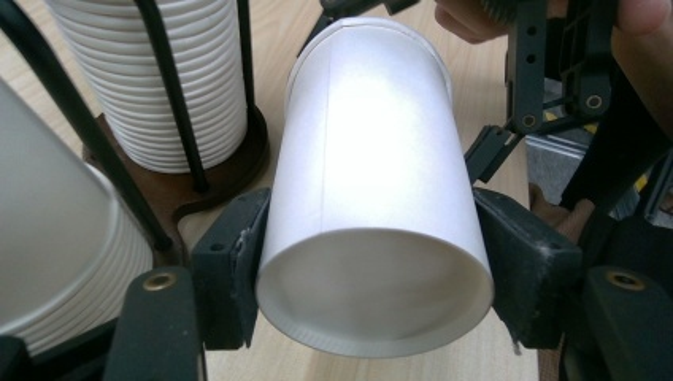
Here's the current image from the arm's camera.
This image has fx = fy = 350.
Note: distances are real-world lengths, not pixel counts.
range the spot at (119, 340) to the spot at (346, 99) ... 66 millimeters.
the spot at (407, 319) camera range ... 80 millimeters.
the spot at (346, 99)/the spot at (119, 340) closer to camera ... The spot at (119, 340).
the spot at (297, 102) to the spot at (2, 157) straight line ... 76 millimeters.
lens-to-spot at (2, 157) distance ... 86 millimeters.
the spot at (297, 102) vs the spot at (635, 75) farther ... The spot at (635, 75).
